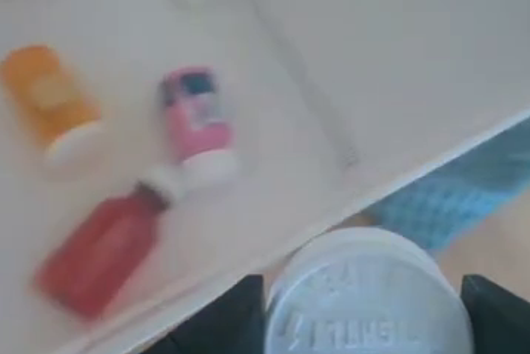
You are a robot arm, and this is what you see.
<question>Would a small pan to the right move the orange vial at 59,113 closer to the edge of the picture? Return JSON.</question>
<answer>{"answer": "yes"}</answer>
<question>To centre the orange vial at 59,113 in a zoomed-in view, which direction should the view window pan, right or left? Return JSON.</question>
<answer>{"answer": "left"}</answer>
